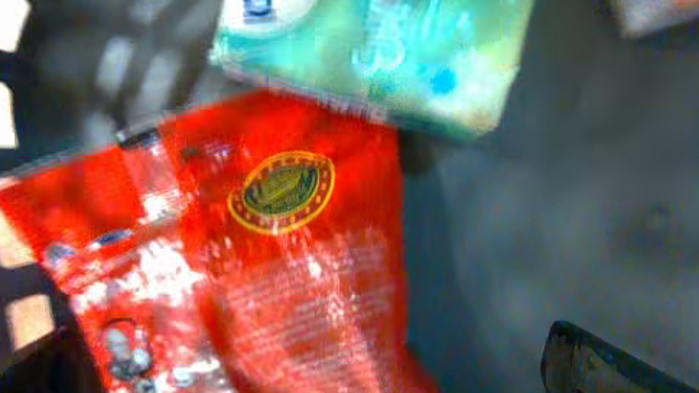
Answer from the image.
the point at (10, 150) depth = 0.178 meters.
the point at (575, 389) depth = 0.084 meters.
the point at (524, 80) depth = 0.164 meters.
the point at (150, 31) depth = 0.178 meters.
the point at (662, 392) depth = 0.069 meters.
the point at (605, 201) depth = 0.164 meters.
